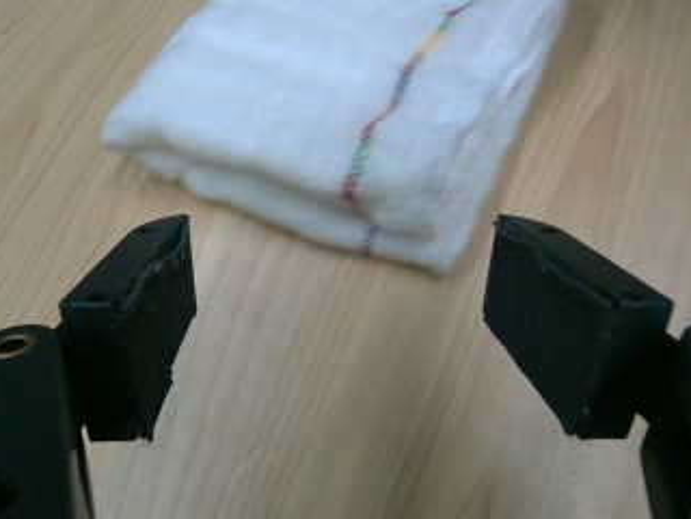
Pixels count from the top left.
Which is more close to camera, point 268,470 or point 482,44? Reply in plain English.
That would be point 268,470.
depth from camera for point 370,115
Reply in plain English.
15.3 centimeters, roughly.
For the log: distance between point 268,470 and point 482,44? Reply in plain English.
About 15.7 centimeters, straight-line.
How far from the camera would you say point 510,491 is? Reply in plain English.
It's roughly 13.0 centimeters from the lens.
Point 333,154 — depth? Reply in plain English.
14.8 centimeters, roughly.
How far is point 14,375 from me, looking through this camera? Reply in plain English.
The camera is 6.0 centimeters from point 14,375.
what depth is point 167,414 at
Reply in plain English.
14.8 centimeters.
